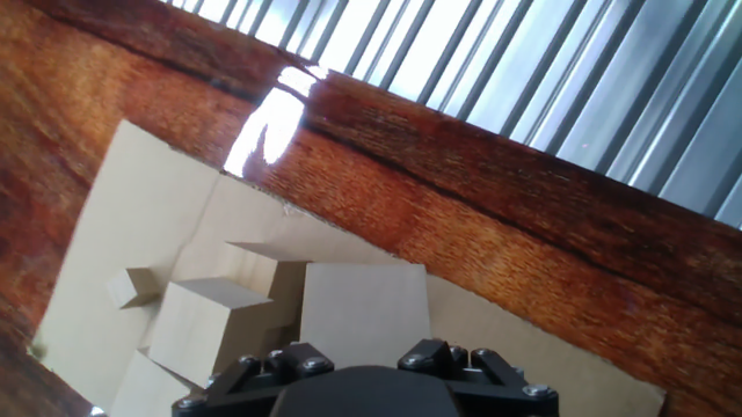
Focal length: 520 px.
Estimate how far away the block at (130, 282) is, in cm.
54.7
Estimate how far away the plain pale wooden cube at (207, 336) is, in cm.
39.2
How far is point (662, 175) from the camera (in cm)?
39.7
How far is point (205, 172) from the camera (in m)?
0.538
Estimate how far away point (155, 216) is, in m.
0.553
